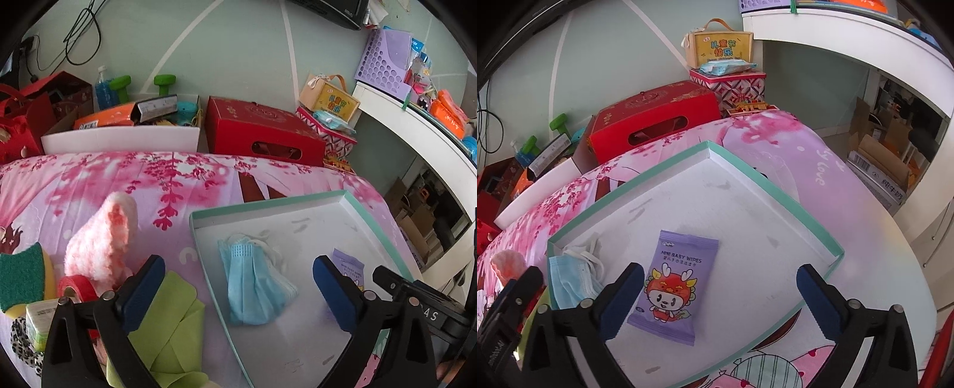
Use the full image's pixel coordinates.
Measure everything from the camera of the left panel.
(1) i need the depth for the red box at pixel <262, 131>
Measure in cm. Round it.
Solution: Roughly 42 cm.
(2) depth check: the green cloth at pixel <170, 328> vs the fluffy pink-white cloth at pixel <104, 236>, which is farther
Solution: The green cloth is the farther one.
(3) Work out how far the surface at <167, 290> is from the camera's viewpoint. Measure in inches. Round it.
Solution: Close to 6 in.
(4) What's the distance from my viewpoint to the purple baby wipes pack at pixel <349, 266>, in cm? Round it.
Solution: Around 20 cm.
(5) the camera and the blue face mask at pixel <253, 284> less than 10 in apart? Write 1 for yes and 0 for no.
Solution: 1
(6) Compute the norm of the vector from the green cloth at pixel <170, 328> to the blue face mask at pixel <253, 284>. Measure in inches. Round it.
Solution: 3 in or so.
